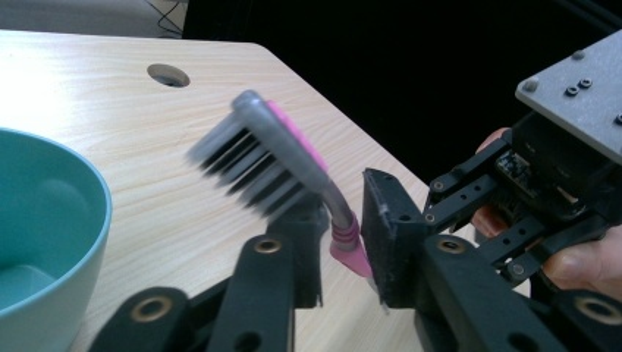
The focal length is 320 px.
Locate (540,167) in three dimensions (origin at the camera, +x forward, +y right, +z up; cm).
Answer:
(16.4, 11.9, 0.4)

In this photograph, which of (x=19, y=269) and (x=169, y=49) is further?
(x=169, y=49)

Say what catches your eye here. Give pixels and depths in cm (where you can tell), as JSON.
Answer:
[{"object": "teal cup", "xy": [44, 242], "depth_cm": 17.2}, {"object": "bristles", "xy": [242, 166]}]

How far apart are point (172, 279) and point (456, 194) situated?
198 mm

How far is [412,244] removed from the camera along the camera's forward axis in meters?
0.078

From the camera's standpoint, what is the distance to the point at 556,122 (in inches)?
5.42

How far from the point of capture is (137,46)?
40.5cm

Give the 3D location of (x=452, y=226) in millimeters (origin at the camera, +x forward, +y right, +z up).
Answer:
(212, 94, -34)

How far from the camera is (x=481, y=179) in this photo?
0.625 ft

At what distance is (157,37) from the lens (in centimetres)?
170.7

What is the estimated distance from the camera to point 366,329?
0.270 metres

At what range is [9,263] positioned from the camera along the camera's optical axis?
0.177 m

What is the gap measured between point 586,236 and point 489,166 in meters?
0.060

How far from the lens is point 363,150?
0.498m

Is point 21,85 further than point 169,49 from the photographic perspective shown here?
No

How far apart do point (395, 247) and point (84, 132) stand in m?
0.299

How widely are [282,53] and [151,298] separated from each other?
4.447 feet

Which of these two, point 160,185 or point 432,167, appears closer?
point 160,185
